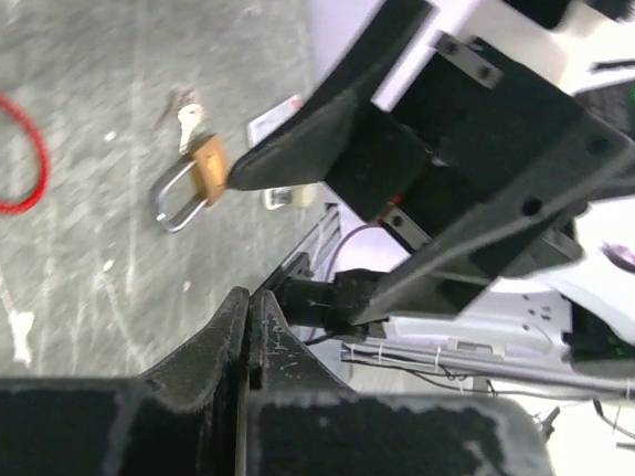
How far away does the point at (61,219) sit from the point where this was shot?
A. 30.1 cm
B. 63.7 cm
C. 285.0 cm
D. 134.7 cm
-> A.
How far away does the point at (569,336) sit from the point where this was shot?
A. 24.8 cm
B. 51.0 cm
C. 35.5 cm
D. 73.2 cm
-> B.
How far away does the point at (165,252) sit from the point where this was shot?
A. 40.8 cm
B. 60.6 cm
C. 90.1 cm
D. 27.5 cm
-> A.
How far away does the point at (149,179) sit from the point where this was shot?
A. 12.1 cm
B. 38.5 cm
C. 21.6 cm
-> B.
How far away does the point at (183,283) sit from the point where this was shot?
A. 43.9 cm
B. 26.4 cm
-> A.
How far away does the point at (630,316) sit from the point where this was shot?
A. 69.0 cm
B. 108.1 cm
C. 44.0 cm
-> C.
